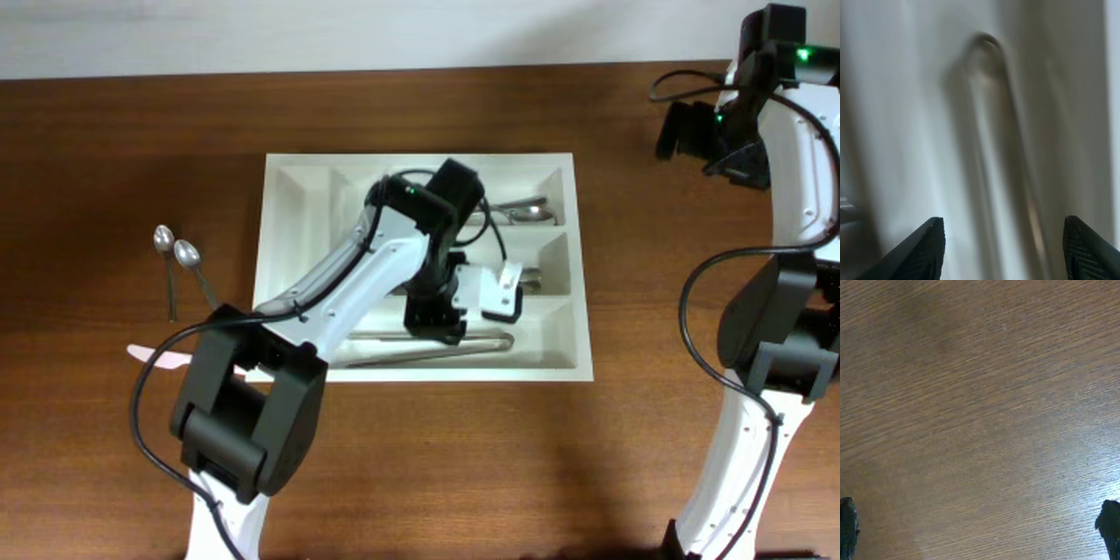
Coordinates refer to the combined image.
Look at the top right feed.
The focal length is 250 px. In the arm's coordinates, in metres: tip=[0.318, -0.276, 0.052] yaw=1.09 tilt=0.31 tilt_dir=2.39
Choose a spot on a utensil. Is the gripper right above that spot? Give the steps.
Utensil: at (998, 140)
Spot straight below the gripper: (995, 179)
Offset right in the picture: about 0.001 m
Offset up in the picture: about 0.024 m
Picture right, in the arm's axes = (cos(yaw), sin(yaw)) = (cos(1.09), sin(1.09)) = (0.462, 0.887)
Picture up, in the arm's axes = (-sin(yaw), cos(yaw)) = (-0.887, 0.462)
Move = offset right * picture right + offset up * picture up = 0.001 * (0.462, 0.887) + 0.024 * (-0.887, 0.462) = (-0.021, 0.012) m
New position = tip + move = (0.318, -0.276) + (-0.021, 0.012) = (0.297, -0.264) m
Distance to move = sqrt((-0.021)^2 + 0.012^2) = 0.024 m
Lined up (within 0.02 m)? 0.024 >= 0.02, so no
